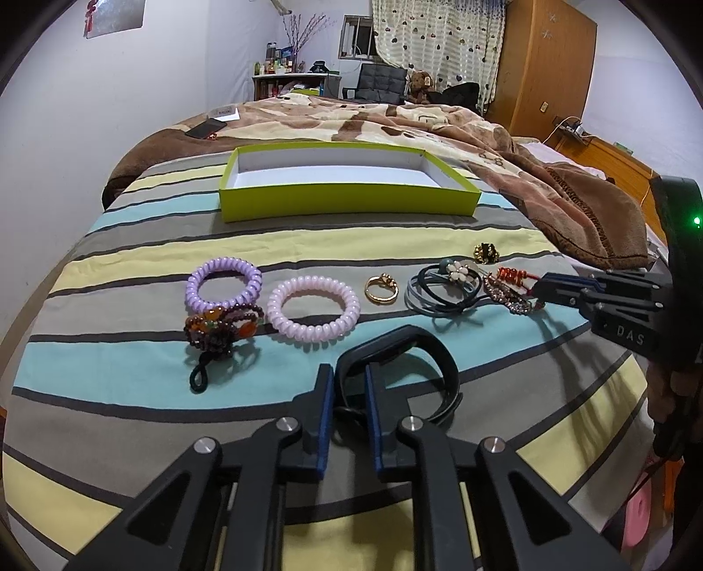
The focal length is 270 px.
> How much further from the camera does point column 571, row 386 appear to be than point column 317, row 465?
~0.076 m
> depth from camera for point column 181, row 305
~0.155 m
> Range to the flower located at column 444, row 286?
~0.192 m
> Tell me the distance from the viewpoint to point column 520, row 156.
~0.844 m
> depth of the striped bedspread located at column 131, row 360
~0.121 m
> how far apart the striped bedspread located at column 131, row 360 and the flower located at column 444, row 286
~0.218 m
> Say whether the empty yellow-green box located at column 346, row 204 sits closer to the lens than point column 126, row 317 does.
no
